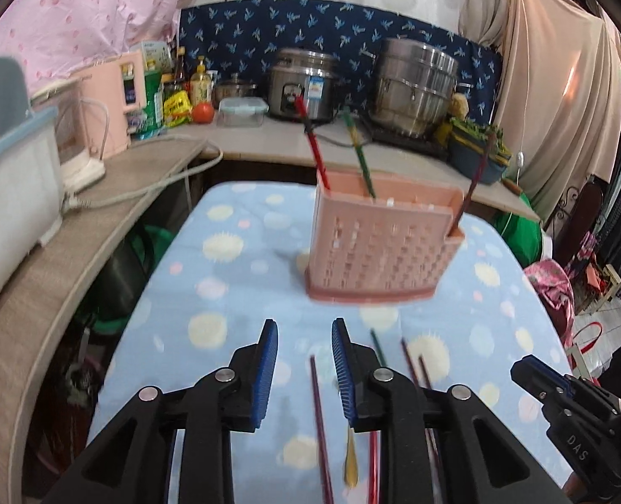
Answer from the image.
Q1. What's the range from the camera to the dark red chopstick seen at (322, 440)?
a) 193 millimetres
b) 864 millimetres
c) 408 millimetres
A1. a)

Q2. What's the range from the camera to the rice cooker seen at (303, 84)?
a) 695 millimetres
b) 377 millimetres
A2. a)

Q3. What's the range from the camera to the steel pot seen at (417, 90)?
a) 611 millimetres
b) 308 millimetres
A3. a)

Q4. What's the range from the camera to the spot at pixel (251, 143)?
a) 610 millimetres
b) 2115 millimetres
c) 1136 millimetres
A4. a)

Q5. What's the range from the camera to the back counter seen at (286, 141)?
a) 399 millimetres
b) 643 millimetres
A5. b)

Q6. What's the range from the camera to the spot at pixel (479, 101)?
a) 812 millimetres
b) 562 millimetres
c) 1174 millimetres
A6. a)

